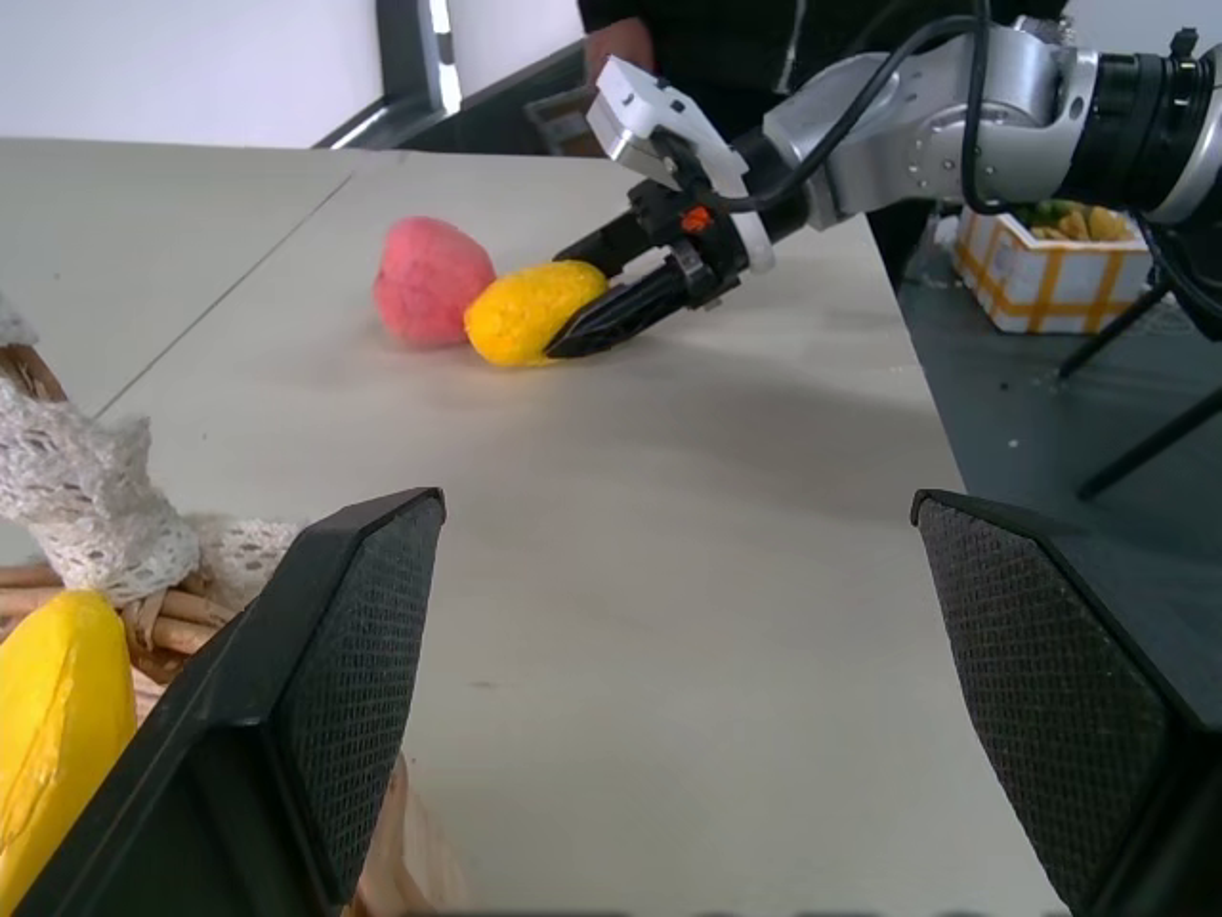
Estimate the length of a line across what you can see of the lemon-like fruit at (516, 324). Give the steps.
Physical size ~ 6.0 cm
Endpoints: (489, 359), (566, 262)
Apparent size = sqrt((566 - 489)**2 + (359 - 262)**2) = 124 px
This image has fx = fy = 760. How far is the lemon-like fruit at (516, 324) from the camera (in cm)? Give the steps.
Depth = focal length * physical size / apparent size = 760 * 6.0 / 124 = 36.8 cm
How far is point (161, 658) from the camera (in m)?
0.136
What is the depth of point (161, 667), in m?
0.137
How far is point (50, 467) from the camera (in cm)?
11.5
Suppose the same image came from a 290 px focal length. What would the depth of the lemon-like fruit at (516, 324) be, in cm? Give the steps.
Depth = focal length * physical size / apparent size = 290 * 6.0 / 124 = 14.0 cm
